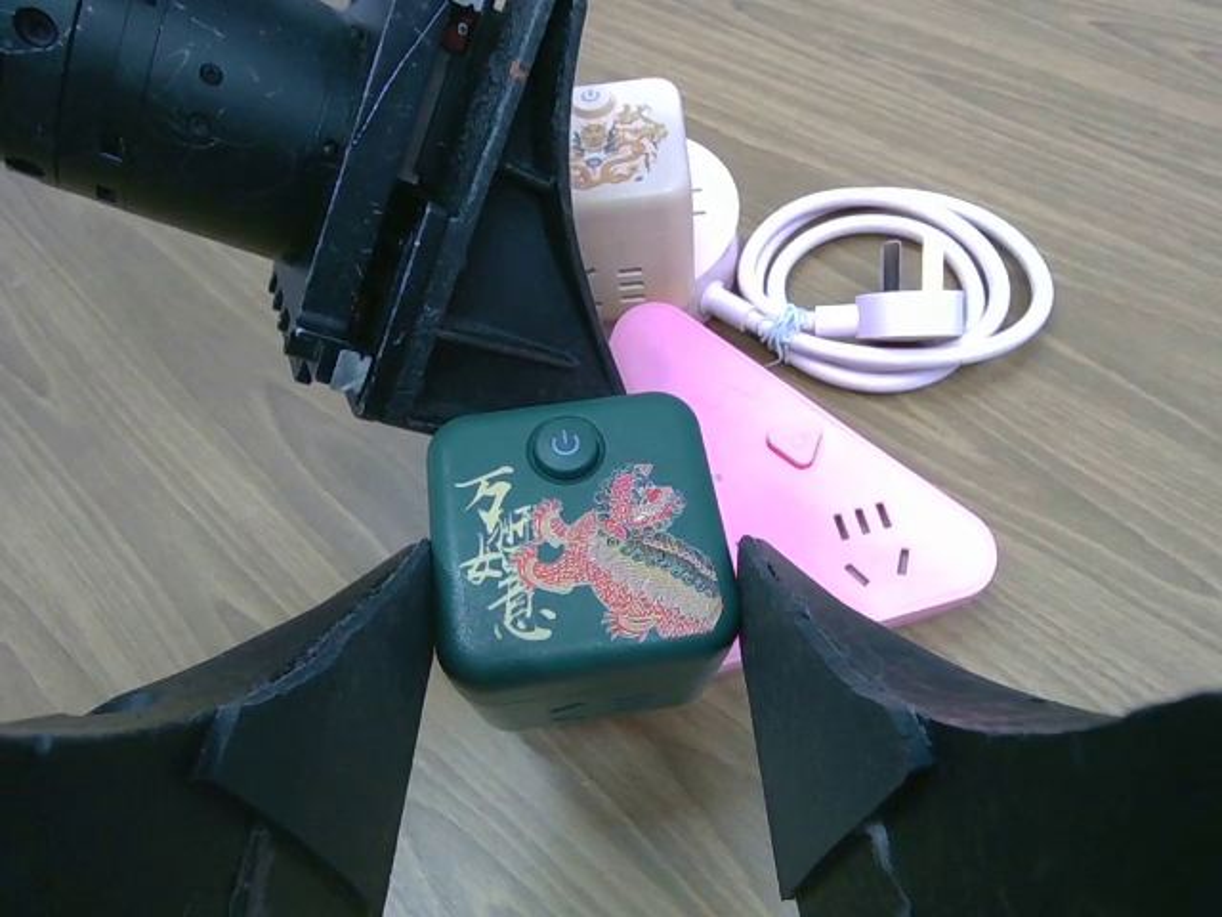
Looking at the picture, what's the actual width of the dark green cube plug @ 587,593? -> Around 5.3 cm across.
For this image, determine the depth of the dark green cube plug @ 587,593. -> 13.3 cm, roughly.
